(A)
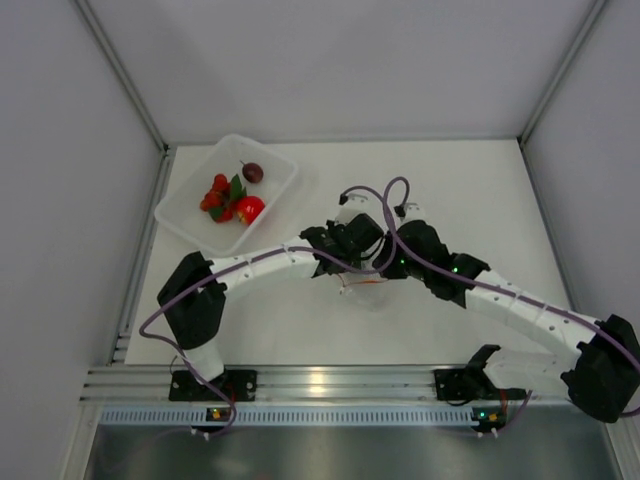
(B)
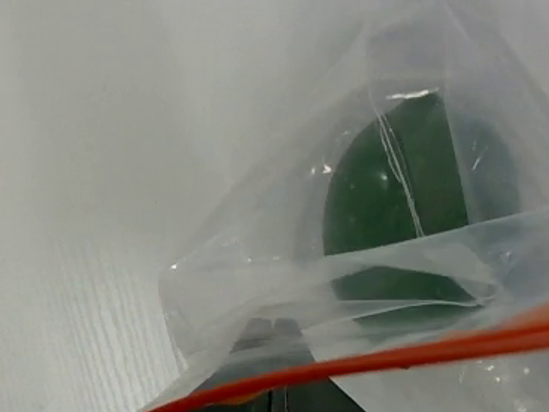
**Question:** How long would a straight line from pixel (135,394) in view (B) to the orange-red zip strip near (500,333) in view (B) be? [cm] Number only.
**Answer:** 16.0

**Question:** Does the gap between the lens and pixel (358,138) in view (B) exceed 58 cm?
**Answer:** no

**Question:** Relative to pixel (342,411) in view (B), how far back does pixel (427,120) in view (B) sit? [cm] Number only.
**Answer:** 15.2

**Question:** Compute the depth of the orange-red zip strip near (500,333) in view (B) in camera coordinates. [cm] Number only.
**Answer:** 23.3

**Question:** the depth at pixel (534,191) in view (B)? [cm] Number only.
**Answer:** 23.1

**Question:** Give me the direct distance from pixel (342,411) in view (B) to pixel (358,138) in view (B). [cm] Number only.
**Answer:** 16.9

